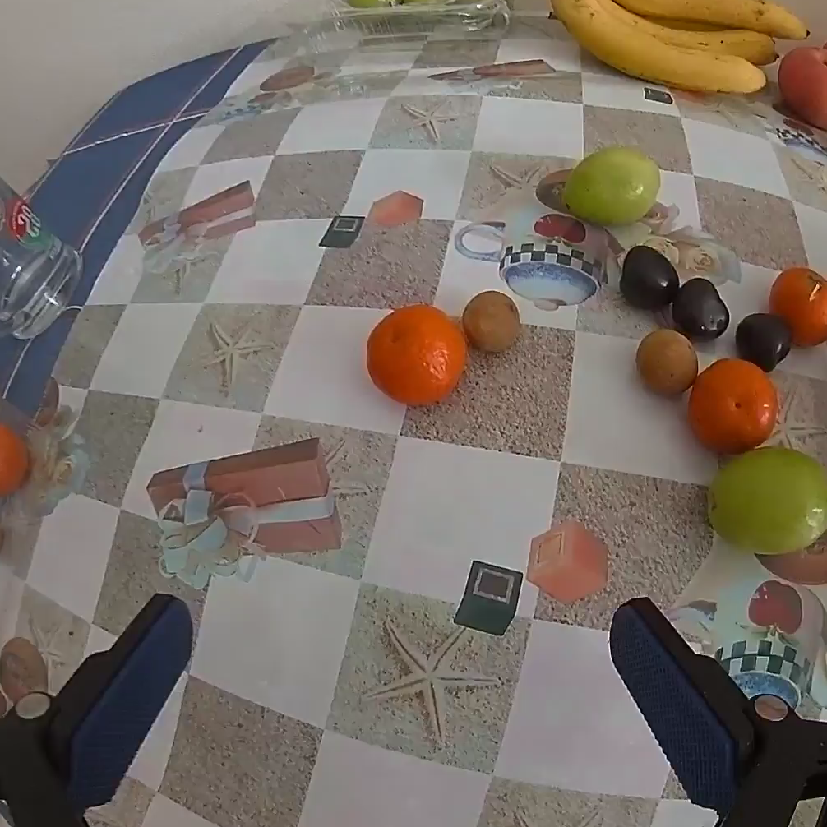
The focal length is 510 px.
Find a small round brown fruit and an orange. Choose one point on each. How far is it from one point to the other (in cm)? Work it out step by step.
Small round brown fruit: at (664, 358), depth: about 17.4 cm
Orange: at (418, 344), depth: about 18.7 cm
Offset across the image: about 9.6 cm
Depth offset = 18.7 - 17.4 = 1.3 cm
Total distance = sqrt(offset across the image^2 + depth offset^2) = sqrt(9.6^2 + 1.3^2) = 9.7 cm
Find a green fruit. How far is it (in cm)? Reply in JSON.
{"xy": [769, 500], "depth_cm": 13.8}
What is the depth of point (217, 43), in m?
0.425
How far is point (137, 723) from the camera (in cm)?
7.6
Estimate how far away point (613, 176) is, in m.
0.197
